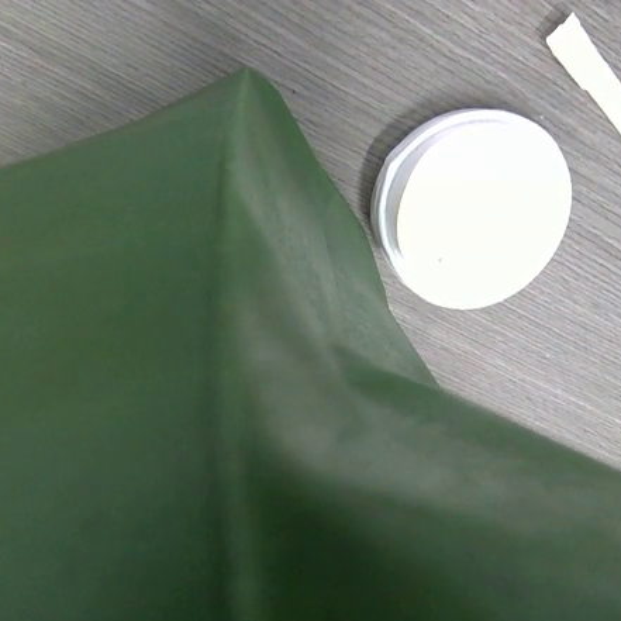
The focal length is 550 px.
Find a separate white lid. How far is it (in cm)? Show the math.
Pixel: (473, 190)
Edges: (386, 251), (565, 161)
Apparent span = √((565 - 386)² + (251 - 161)²) = 200 px
Actual span ≈ 8.6 cm
Depth = focal length × actual span / apparent span = 550 × 8.6 / 200 = 23.6 cm
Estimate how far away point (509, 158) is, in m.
0.236
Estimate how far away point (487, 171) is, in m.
0.238
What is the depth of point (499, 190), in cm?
24.1
